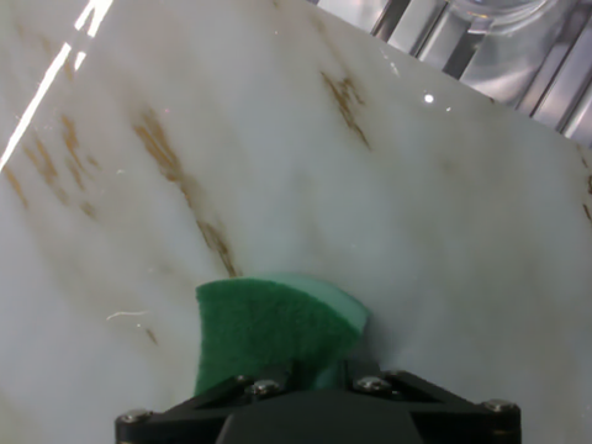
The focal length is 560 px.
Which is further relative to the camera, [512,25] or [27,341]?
[27,341]

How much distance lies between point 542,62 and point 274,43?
132mm

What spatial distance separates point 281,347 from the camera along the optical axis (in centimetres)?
20.7

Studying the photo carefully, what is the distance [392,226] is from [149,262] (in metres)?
0.124

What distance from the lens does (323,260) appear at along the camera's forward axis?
0.278m

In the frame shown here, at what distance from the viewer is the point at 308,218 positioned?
0.278 metres

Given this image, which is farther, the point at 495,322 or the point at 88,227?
the point at 88,227

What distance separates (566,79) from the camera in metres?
0.266

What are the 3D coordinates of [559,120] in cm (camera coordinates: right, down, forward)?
(12.9, -5.0, 26.6)

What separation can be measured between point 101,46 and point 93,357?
0.517 feet

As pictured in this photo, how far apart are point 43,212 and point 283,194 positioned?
12.3 cm

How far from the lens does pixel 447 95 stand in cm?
27.0

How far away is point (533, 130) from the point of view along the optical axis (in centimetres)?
26.6

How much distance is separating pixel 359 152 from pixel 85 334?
0.167 metres

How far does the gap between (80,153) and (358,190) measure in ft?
0.466

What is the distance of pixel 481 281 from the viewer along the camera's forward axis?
26.9cm

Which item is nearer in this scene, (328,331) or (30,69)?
(328,331)

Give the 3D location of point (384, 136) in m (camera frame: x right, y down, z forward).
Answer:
(0.044, -0.043, 0.274)

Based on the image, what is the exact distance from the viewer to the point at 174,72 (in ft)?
0.933

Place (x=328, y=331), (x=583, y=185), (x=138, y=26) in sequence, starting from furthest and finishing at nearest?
(x=138, y=26)
(x=583, y=185)
(x=328, y=331)

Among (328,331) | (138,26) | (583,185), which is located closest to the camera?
(328,331)

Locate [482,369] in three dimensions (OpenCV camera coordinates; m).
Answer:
(0.092, 0.072, 0.270)

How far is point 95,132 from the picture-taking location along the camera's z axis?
0.949 ft
